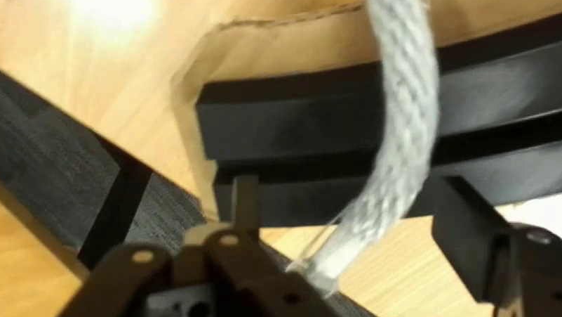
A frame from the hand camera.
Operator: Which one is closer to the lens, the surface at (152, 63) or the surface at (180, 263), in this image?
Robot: The surface at (180, 263)
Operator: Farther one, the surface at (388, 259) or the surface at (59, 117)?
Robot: The surface at (59, 117)
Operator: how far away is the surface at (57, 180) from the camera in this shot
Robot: 155.5 cm
